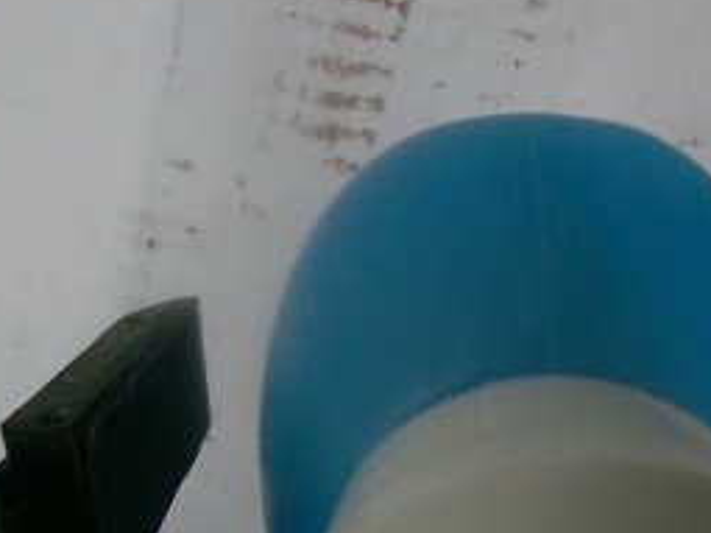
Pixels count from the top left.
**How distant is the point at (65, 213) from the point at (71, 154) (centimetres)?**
2.2

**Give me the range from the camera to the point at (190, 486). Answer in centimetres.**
24.1

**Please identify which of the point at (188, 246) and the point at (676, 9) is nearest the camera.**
point at (676, 9)

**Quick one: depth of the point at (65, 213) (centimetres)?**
23.4

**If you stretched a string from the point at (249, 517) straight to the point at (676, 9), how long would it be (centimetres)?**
23.7

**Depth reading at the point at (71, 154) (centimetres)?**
23.0

